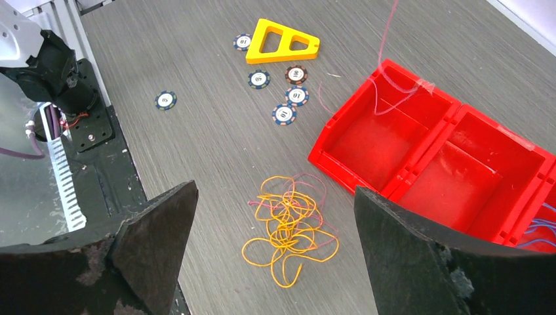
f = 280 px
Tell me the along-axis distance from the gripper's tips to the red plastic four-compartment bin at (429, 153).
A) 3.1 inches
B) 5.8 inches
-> B)
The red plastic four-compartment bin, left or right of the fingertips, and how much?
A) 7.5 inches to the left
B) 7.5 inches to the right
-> B)
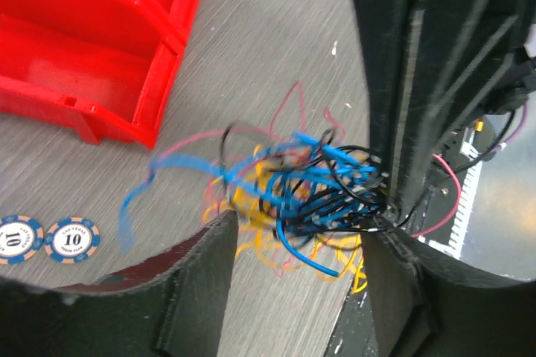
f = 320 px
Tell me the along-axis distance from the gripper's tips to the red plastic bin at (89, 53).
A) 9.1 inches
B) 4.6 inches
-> A)
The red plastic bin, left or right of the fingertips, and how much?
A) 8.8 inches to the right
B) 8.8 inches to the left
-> B)
